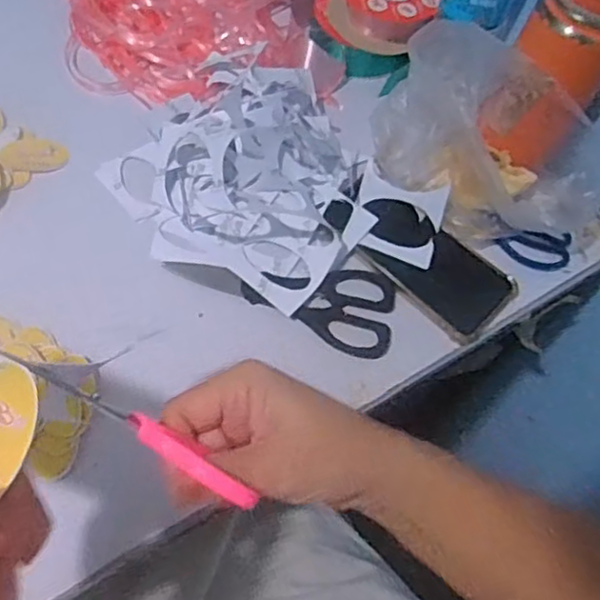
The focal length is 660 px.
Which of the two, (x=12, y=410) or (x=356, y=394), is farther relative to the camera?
(x=356, y=394)

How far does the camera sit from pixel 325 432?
328mm

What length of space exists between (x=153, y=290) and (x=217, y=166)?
0.411 feet

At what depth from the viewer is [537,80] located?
55.2 centimetres

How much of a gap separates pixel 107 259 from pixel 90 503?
0.672 feet

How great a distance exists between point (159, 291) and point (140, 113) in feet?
0.63

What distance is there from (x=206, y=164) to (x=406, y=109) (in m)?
0.19

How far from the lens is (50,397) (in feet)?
1.53

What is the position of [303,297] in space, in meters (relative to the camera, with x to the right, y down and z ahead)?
(0.000, -0.004, 0.559)

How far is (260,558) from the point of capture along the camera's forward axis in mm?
629

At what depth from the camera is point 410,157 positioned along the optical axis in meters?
0.61

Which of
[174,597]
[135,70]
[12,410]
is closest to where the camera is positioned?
[12,410]

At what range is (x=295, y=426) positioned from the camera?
32.3 centimetres

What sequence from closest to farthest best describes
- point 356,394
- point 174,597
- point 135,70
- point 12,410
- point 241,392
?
point 12,410
point 241,392
point 356,394
point 174,597
point 135,70

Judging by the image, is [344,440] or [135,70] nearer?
[344,440]

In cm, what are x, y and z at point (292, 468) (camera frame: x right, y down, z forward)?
(-0.5, 7.7, 31.8)

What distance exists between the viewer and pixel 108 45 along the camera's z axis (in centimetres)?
66.8

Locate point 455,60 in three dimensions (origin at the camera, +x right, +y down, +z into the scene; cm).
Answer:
(13.1, -20.7, 56.9)

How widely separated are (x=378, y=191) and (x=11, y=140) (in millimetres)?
346

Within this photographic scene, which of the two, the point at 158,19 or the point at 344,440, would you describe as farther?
the point at 158,19

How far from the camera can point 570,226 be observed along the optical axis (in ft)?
2.03

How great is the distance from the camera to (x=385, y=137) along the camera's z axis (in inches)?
24.70

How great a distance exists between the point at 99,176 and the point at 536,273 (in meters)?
0.40
